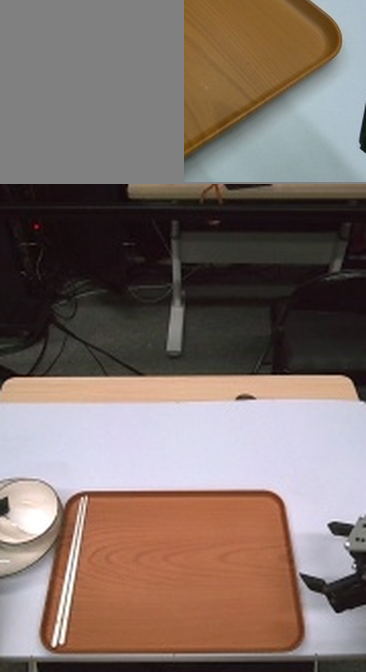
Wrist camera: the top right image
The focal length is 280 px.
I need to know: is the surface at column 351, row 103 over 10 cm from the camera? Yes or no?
Yes
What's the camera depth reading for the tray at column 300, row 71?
21.3 cm
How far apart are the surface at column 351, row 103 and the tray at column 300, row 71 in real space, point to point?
4.2 cm
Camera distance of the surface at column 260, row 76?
20.1 cm
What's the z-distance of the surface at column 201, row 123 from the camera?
17.0 cm
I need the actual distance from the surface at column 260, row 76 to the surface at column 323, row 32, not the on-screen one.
7.4 cm
